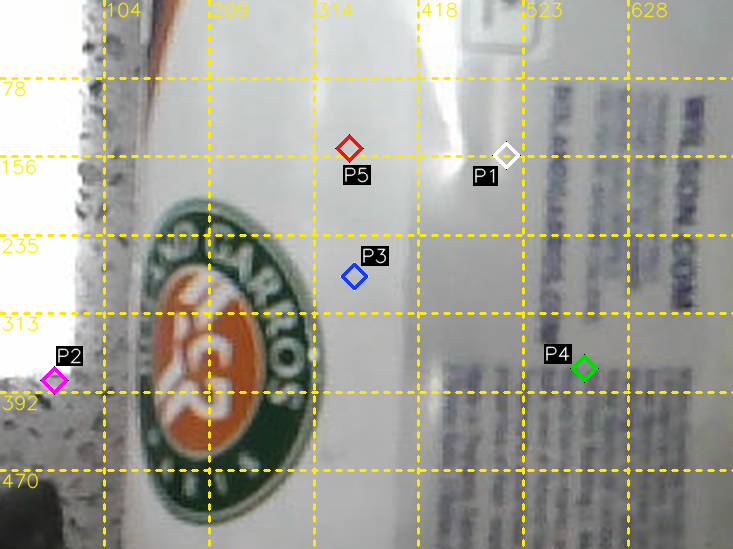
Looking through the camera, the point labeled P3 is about 10.2 centimetres away.
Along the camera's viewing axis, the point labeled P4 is 10.3 centimetres out.
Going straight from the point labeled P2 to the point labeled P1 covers 9.5 centimetres.
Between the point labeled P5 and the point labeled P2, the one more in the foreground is the point labeled P5.
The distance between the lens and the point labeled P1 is 10.0 centimetres.
